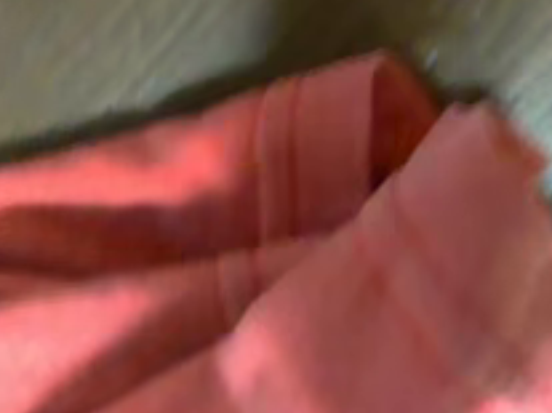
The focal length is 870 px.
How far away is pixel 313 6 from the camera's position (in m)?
0.142

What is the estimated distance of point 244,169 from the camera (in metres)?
0.152

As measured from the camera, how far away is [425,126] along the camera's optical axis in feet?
0.475

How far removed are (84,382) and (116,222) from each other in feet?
0.105

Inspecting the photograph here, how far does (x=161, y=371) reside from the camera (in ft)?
0.531

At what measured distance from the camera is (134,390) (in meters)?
0.163

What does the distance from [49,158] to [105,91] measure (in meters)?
0.017

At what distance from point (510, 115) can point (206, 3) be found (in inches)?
2.14

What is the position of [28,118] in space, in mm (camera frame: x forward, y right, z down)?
(154, -45, -16)

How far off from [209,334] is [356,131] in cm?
4.7

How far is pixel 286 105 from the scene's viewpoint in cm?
14.7

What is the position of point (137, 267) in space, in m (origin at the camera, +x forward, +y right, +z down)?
(0.161, -0.026, 0.011)

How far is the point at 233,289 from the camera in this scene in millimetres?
156

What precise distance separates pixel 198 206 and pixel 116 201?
0.015 m

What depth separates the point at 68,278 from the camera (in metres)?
0.163

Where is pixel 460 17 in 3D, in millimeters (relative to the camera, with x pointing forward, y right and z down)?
(140, 30, -31)

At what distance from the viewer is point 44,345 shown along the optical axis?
0.165 meters
